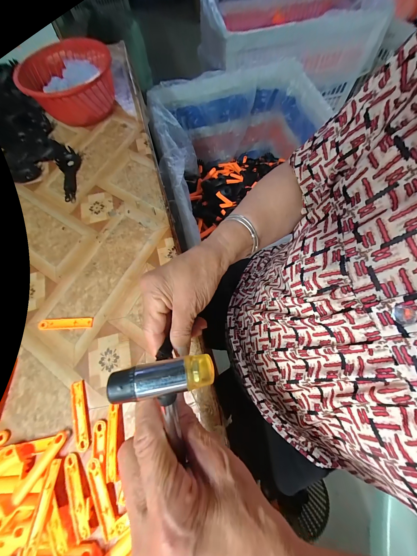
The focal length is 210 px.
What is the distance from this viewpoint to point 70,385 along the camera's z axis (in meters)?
0.27

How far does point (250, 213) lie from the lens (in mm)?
262

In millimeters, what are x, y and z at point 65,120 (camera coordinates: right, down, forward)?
(-294, -325, 431)

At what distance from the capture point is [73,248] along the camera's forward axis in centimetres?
34.7

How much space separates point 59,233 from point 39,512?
359 millimetres

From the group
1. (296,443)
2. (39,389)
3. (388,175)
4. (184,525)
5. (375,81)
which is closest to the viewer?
(184,525)

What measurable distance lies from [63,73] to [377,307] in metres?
0.66

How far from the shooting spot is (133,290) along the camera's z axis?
1.024 ft

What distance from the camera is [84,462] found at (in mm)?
242

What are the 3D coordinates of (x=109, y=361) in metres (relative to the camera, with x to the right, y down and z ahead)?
(-0.133, 0.111, 0.280)

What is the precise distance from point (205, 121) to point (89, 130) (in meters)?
0.80

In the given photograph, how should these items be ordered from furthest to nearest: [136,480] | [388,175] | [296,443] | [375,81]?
[296,443]
[375,81]
[388,175]
[136,480]

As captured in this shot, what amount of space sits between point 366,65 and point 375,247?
1.95 metres

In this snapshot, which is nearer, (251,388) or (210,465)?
(210,465)

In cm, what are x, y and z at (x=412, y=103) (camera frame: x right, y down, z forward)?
(14.4, -12.2, 14.7)

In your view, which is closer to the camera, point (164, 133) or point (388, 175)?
point (388, 175)

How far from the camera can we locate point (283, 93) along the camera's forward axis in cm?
100.3

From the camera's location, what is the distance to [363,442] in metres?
0.18

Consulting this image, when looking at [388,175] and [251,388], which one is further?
[251,388]

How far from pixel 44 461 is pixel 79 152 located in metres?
0.51

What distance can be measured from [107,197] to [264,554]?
454 millimetres

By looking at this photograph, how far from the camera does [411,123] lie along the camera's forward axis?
140 millimetres

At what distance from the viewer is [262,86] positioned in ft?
3.30
